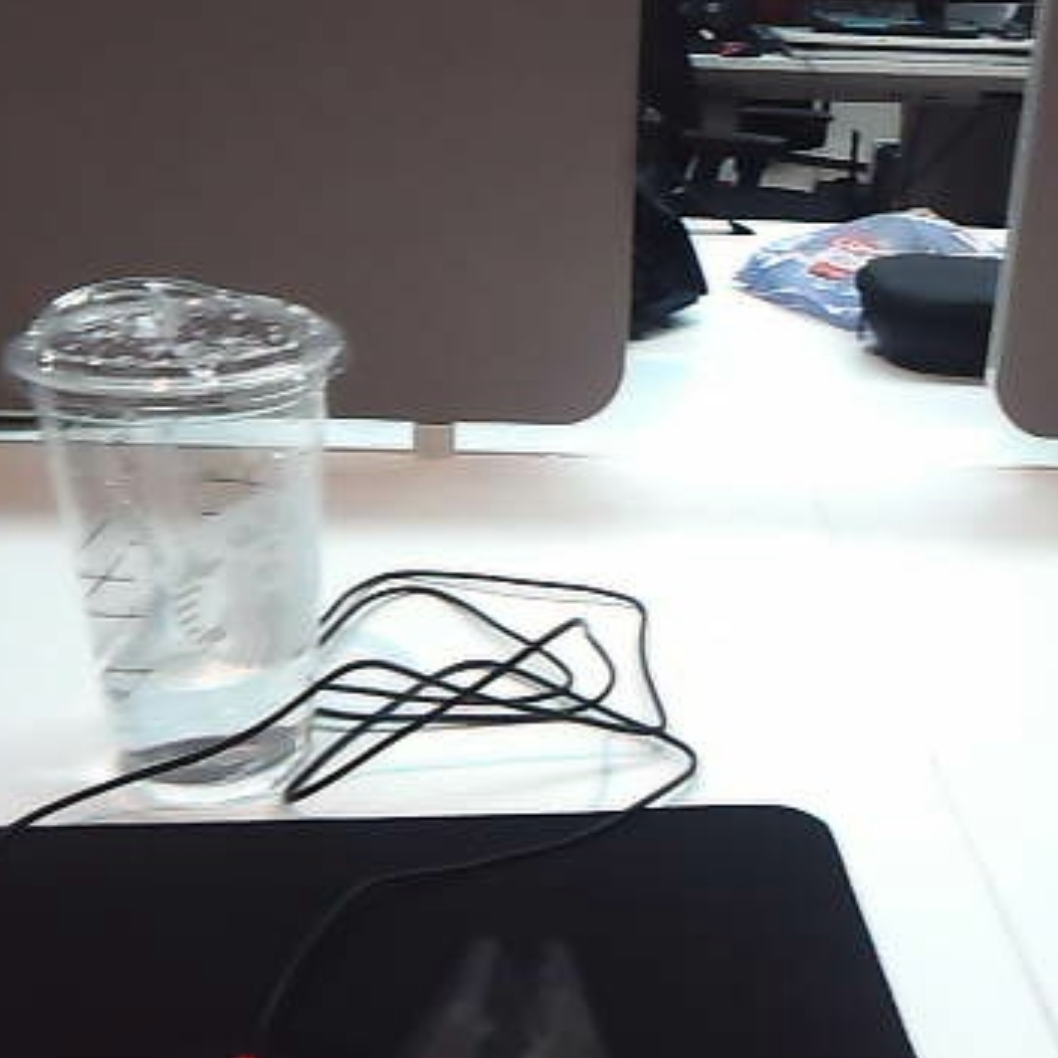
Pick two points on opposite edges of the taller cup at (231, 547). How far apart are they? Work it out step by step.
True size ≈ 14.0 cm
Endpoints: (153, 279), (277, 705)
Apparent size = √((277 − 153)² + (705 − 279)²) = 444 px
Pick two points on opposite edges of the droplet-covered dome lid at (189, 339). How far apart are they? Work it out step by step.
True size ≈ 8.8 cm
Endpoints: (29, 331), (345, 347)
Apparent size = √((345 − 29)² + (347 − 331)²) = 316 px
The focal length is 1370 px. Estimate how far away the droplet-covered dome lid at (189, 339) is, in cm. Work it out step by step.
Depth = focal length × true size / apparent size = 1370 × 8.8 / 316 = 38.2 cm
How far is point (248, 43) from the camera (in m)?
0.641
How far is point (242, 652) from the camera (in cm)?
42.3
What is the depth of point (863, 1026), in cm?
35.2
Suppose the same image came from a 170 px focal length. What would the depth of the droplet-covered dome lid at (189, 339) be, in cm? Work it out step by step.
Depth = focal length × true size / apparent size = 170 × 8.8 / 316 = 4.7 cm
